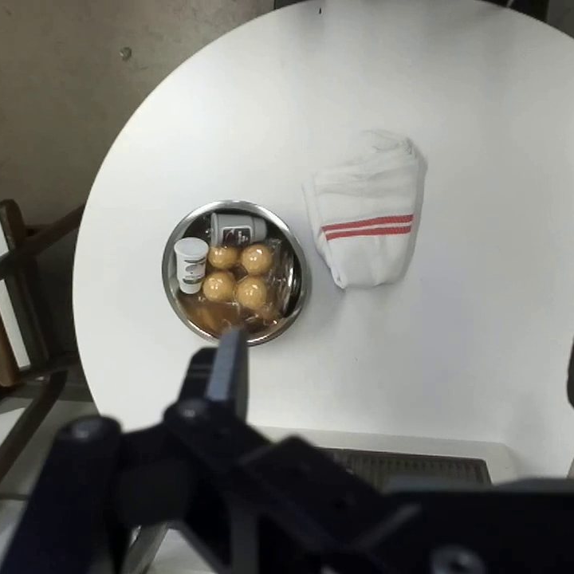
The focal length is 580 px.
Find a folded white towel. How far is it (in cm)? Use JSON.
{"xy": [369, 191], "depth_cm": 81.3}
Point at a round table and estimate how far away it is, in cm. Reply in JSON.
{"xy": [542, 238], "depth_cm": 82.9}
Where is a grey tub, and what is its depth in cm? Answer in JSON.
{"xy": [237, 229], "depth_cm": 80.8}
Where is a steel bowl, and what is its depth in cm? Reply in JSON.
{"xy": [167, 276], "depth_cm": 84.3}
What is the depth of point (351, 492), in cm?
8.8
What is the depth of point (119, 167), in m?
0.90
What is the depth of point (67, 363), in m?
1.42
